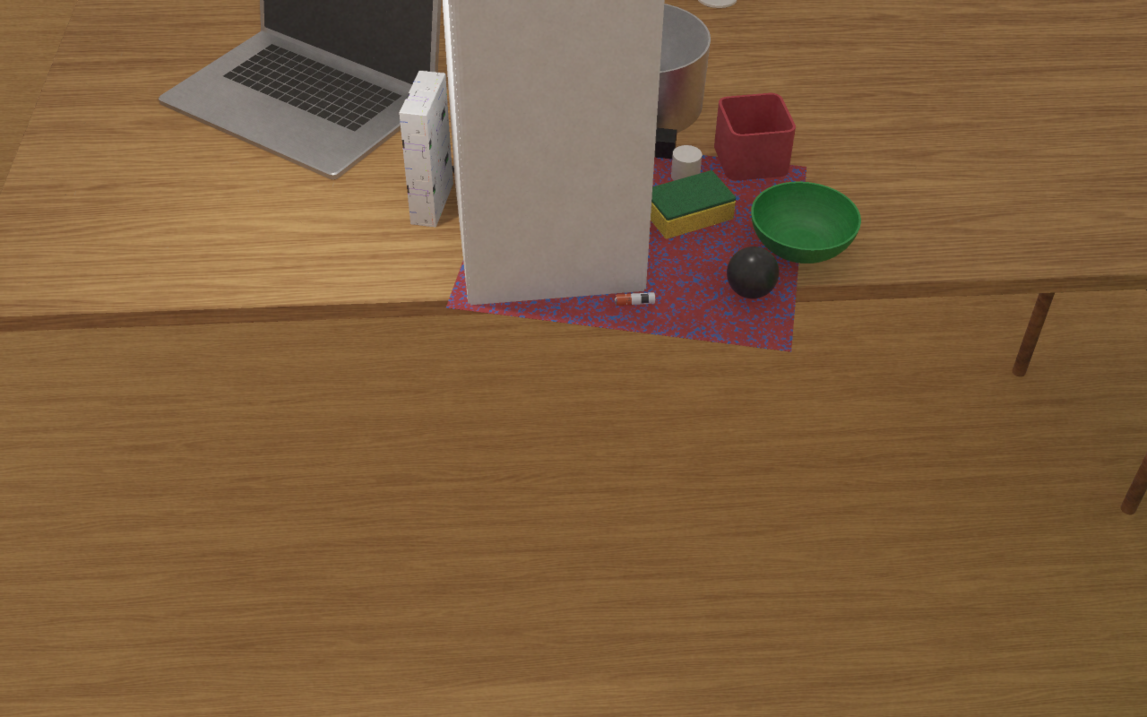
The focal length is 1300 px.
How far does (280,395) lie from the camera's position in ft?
8.697

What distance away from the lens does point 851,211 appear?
1743 millimetres

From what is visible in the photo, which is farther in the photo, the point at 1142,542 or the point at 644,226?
the point at 1142,542

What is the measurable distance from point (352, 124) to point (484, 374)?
0.870m

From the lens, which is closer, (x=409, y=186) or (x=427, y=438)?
(x=409, y=186)

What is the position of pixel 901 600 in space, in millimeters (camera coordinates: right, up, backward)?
(580, -429, -2311)

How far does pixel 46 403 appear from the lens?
2.630m

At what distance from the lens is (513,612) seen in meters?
2.287

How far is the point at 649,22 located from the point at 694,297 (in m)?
0.400

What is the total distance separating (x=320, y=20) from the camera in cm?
203.2

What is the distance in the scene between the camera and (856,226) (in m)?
1.723

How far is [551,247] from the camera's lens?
162.1 cm

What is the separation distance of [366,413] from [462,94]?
50.09 inches

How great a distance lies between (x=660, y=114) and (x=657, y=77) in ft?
1.445

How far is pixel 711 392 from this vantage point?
266.8 cm

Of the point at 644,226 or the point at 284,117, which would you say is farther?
the point at 284,117

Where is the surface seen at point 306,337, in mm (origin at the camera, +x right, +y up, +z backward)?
(-567, 45, -2772)

